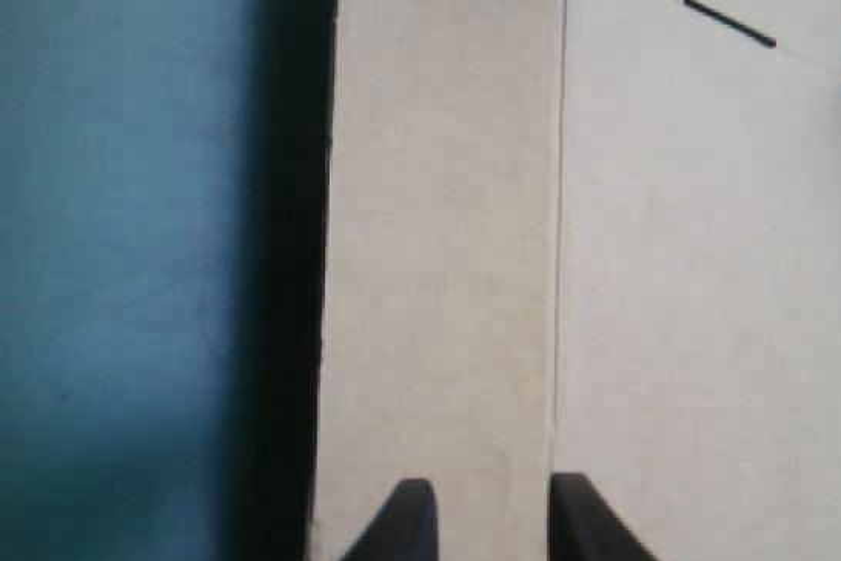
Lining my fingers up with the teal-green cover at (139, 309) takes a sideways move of eight centimetres to the left.
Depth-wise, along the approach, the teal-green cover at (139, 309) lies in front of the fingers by seven centimetres.
